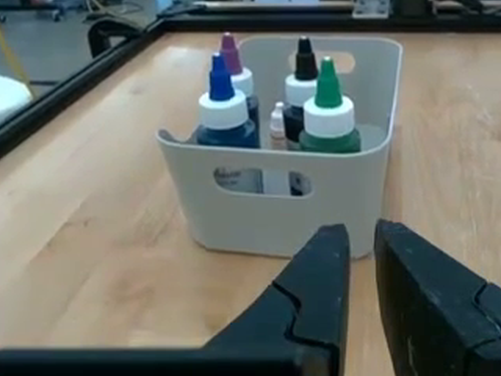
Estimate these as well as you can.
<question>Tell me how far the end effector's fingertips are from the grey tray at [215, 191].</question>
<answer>19.2 cm.</answer>
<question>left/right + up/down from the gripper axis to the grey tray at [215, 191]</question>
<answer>Left by 6.5 cm; down by 6.8 cm.</answer>
